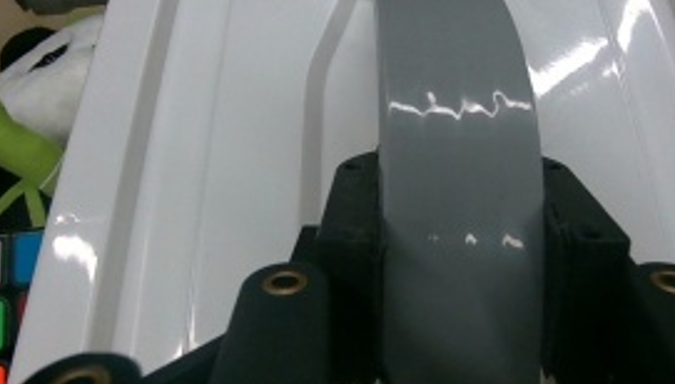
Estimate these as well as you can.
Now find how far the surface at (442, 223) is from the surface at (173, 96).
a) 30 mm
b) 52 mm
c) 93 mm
c) 93 mm

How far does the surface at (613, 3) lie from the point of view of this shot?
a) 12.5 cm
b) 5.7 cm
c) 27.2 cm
a) 12.5 cm

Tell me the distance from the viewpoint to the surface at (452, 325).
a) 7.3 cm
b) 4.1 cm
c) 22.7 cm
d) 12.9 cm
a) 7.3 cm

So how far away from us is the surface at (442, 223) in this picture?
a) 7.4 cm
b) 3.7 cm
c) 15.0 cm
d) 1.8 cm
a) 7.4 cm

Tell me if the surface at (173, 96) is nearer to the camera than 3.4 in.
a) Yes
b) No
b) No

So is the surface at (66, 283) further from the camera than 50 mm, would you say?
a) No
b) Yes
b) Yes

